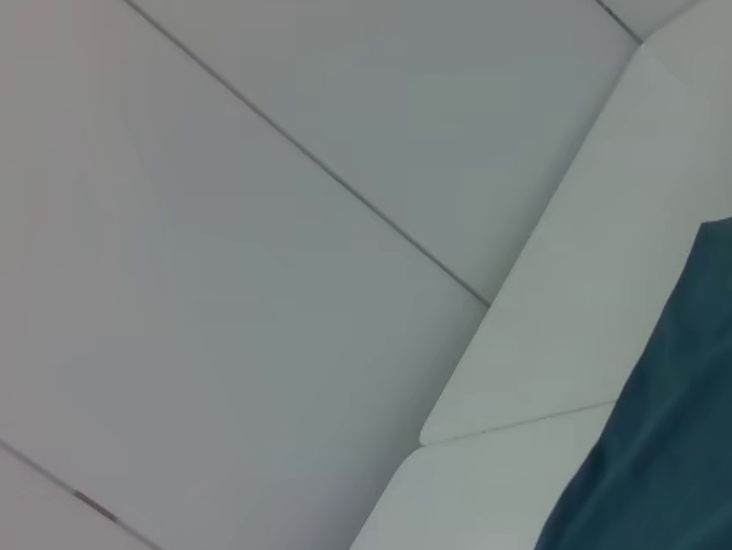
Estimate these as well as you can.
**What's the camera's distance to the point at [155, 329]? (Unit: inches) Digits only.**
38.5

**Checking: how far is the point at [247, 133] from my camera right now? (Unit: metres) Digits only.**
1.043

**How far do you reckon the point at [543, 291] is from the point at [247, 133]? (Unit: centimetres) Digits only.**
32.7

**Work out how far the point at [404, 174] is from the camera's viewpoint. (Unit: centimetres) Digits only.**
110.4

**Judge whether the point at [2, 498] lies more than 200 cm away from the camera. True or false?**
False.

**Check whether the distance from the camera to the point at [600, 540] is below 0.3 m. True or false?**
False.

